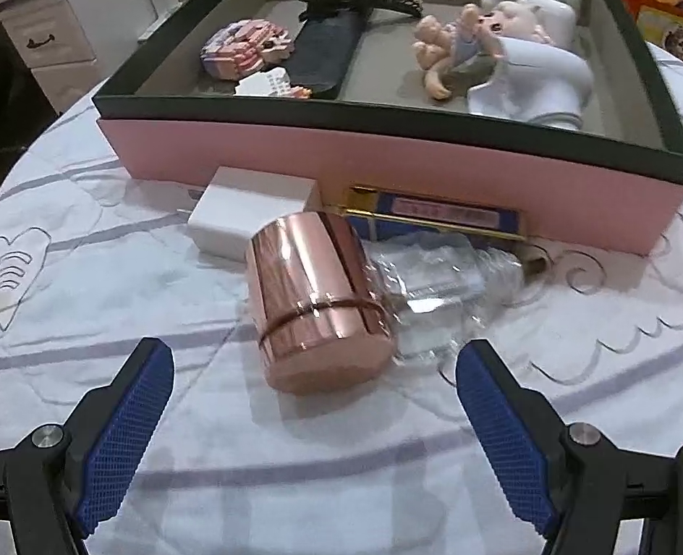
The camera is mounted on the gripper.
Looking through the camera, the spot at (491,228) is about 17 cm away.
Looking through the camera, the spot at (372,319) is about 14 cm away.
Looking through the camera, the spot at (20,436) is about 15 cm away.
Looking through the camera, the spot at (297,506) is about 14 cm away.
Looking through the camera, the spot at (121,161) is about 22 cm away.
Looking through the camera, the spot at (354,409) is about 16 cm away.
